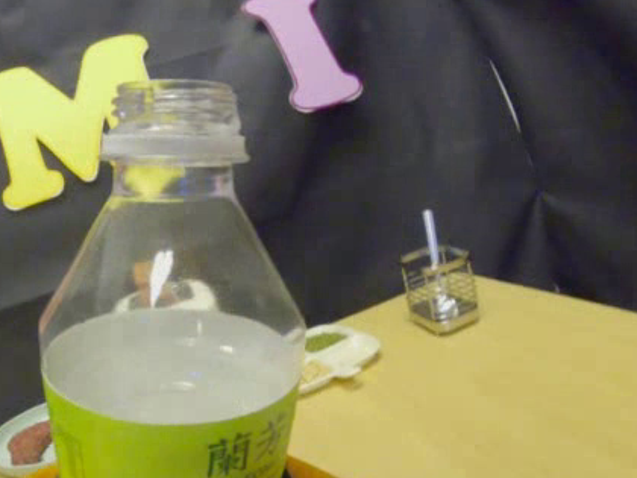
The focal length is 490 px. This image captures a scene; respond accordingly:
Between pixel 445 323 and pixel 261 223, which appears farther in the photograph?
pixel 261 223

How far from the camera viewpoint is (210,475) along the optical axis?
0.298 ft

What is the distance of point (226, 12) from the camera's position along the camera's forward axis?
32.79 inches

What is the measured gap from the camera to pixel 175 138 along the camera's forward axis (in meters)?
0.101

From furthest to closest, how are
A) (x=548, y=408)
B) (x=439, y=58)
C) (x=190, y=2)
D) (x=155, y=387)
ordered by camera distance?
(x=439, y=58) → (x=190, y=2) → (x=548, y=408) → (x=155, y=387)

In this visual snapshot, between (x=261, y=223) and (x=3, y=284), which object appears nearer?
(x=3, y=284)

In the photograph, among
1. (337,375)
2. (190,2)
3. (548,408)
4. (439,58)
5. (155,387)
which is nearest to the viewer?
(155,387)

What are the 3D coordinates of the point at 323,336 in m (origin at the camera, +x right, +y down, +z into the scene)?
(0.011, 0.157, 0.689)

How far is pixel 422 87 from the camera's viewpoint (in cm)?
98.5

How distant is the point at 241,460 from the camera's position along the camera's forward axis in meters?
0.095

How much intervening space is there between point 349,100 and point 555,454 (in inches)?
30.62

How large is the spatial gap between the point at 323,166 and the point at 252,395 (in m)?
0.812

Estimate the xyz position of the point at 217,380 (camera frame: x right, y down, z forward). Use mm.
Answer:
(-19, 32, 93)

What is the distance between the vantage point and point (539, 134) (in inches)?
41.48

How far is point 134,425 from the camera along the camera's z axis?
8.5cm

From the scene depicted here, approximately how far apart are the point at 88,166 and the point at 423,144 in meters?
0.648

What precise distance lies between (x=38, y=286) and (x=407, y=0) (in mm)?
1026

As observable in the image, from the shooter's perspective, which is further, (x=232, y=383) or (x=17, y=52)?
(x=17, y=52)

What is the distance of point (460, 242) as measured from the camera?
3.287 ft

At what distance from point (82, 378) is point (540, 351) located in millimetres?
533

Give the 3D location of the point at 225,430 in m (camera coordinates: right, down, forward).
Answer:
(-0.017, 0.044, 0.091)

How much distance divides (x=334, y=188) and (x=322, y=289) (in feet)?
0.678

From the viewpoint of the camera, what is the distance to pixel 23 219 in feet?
2.221
